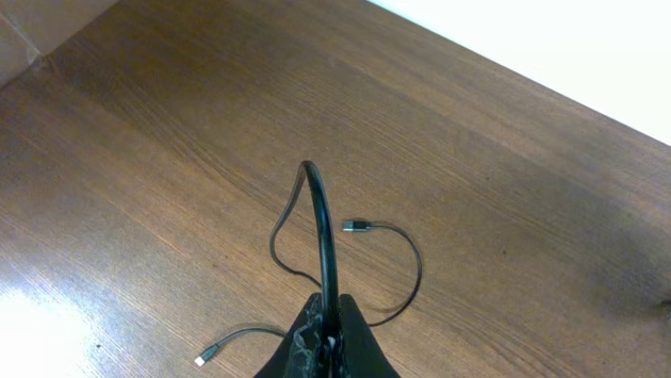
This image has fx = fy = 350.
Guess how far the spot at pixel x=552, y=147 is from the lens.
510 millimetres.

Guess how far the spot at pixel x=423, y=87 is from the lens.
546 millimetres.

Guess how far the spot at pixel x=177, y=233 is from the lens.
438 millimetres.

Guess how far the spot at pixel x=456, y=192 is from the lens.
476 millimetres.

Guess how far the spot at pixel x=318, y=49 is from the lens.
570 millimetres.

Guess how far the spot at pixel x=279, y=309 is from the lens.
407 millimetres.

